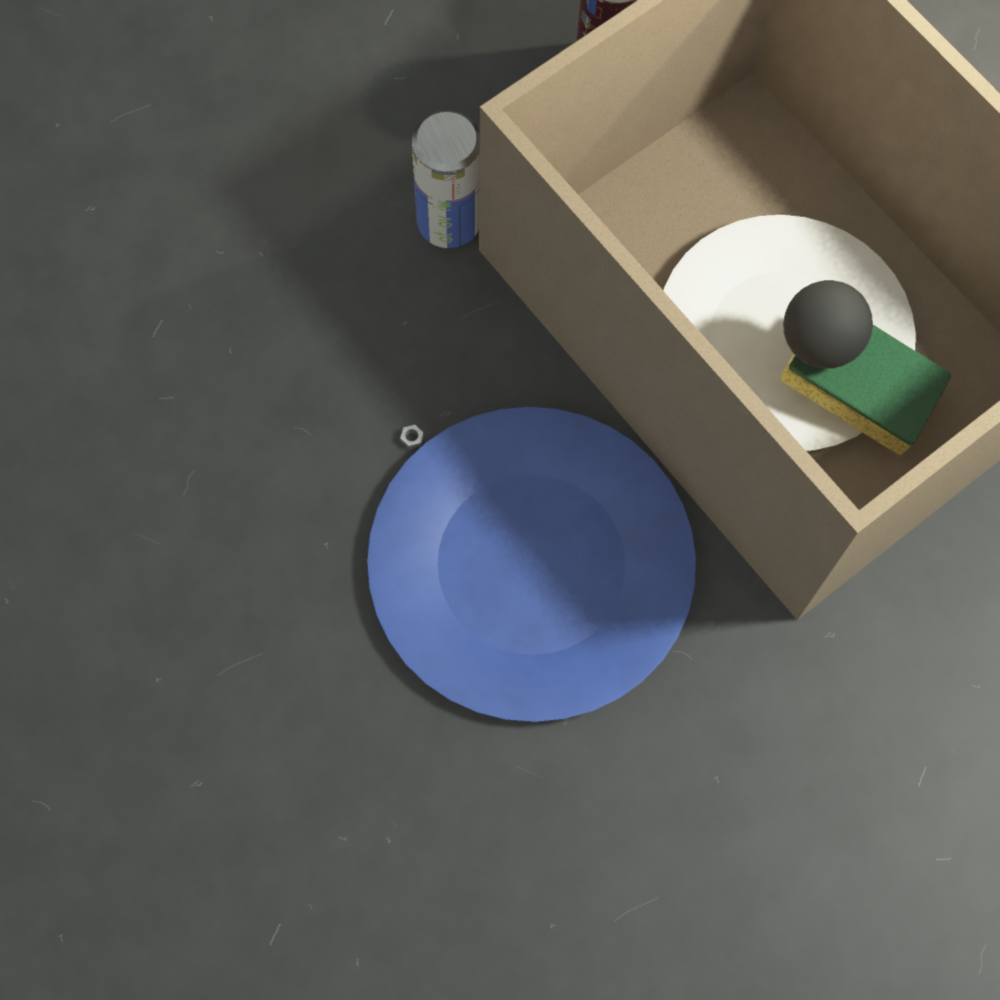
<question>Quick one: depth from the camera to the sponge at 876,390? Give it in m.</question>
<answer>1.3 m</answer>
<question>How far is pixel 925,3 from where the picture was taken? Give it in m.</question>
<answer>1.5 m</answer>
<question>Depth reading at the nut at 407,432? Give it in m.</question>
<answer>1.4 m</answer>
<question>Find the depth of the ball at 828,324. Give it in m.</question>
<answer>1.3 m</answer>
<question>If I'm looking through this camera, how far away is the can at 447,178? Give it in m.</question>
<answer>1.3 m</answer>
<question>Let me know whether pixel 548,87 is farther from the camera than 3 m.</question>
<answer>No</answer>
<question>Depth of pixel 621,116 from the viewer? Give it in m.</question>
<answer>1.4 m</answer>
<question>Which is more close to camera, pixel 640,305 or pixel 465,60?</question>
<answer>Pixel 640,305</answer>
